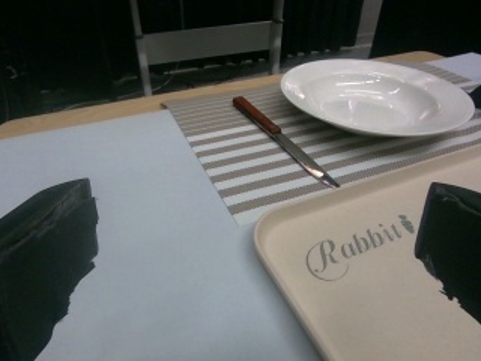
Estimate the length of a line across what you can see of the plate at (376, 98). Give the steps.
Actual span ≈ 20.5 cm
Edge pixels: (284, 92), (473, 104)
Span in pixels = √((473 - 284)² + (104 - 92)²) = 189 px
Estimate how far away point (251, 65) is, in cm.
231.3
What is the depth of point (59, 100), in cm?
181.4
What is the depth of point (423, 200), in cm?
27.9
